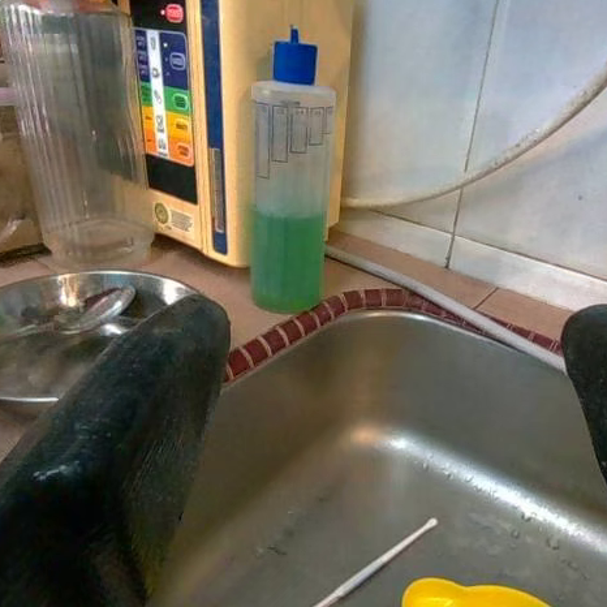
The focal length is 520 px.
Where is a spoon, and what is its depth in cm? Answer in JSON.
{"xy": [108, 304], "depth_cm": 38.2}
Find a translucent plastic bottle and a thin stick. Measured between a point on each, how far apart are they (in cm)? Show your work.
Translucent plastic bottle: pixel (68, 41), depth ≈ 37.9 cm
Thin stick: pixel (383, 560), depth ≈ 39.5 cm
Offset across the image ≈ 45.2 cm
Depth offset = 39.5 − 37.9 = 1.6 cm
Distance = √(offset across the image² + depth offset²) = √(45.2² + 1.6²) = 45.2 cm
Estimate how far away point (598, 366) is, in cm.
8.6
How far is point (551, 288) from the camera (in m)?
0.47
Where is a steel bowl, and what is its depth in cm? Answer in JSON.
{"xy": [30, 371], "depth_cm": 33.1}
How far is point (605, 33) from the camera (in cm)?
39.1
